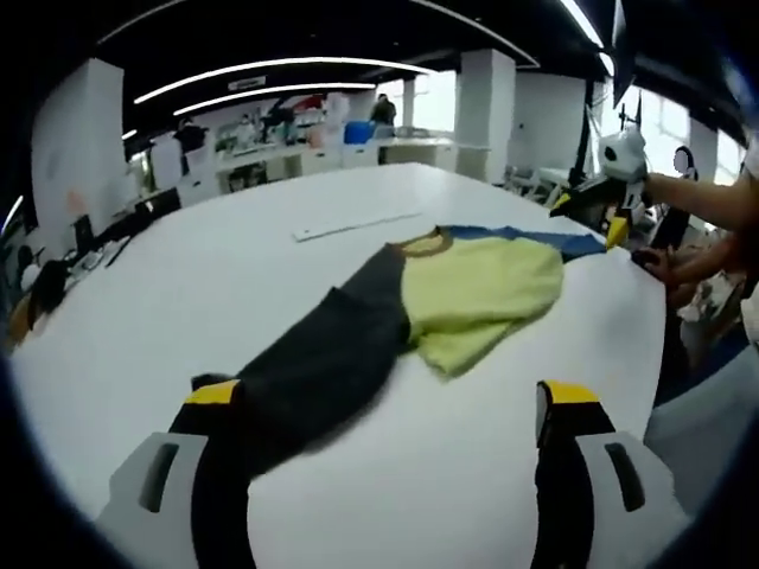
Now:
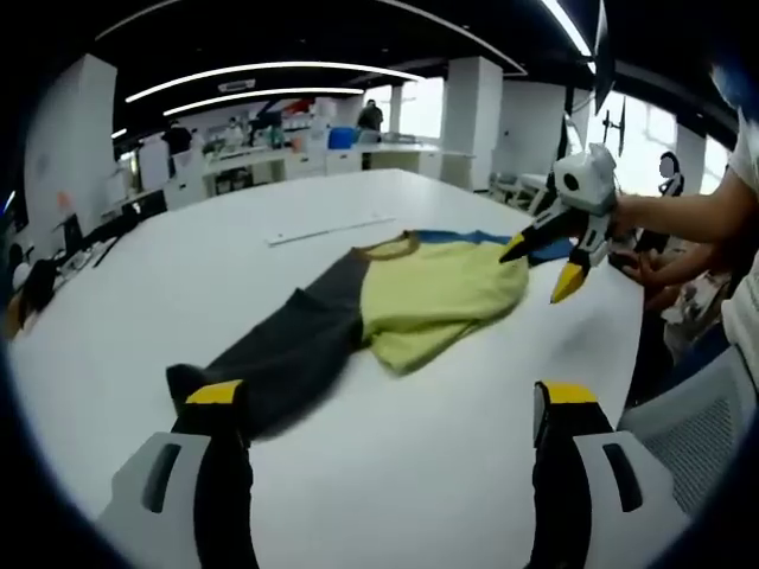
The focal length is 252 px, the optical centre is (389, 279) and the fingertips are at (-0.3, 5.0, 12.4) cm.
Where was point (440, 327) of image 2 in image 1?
[486, 327]
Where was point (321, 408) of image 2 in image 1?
[373, 414]
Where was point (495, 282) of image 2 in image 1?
[533, 278]
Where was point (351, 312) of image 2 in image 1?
[394, 311]
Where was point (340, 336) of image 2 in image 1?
[385, 337]
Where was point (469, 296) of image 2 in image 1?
[510, 294]
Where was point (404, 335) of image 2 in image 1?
[453, 335]
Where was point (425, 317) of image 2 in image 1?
[471, 316]
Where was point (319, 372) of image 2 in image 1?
[366, 376]
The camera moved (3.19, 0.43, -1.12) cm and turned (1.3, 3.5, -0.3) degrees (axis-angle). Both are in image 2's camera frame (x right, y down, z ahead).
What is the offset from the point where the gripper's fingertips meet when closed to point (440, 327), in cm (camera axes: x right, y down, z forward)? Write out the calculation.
Match in image 1: (486, 327)
Lens distortion: too large to triangulate
Estimated depth ≈ 27.2 cm
Right of the camera ≈ 5.7 cm
Down from the camera ≈ 5.3 cm
Offset = (right, down, depth) - fingertips = (5.7, 5.3, 27.2) - (-0.3, 5.0, 12.4) = (6.0, 0.3, 14.8) cm
Is that point where the fingertips would close? no
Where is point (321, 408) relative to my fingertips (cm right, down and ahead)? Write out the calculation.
Match in image 1: (373, 414)
Lens distortion: too large to triangulate
Estimated depth ≈ 19.1 cm
Right of the camera ≈ -5.8 cm
Down from the camera ≈ 11.0 cm
Offset = (right, down, depth) - fingertips = (-5.8, 11.0, 19.1) - (-0.3, 5.0, 12.4) = (-5.5, 6.0, 6.7) cm
Is that point where the fingertips would close? no
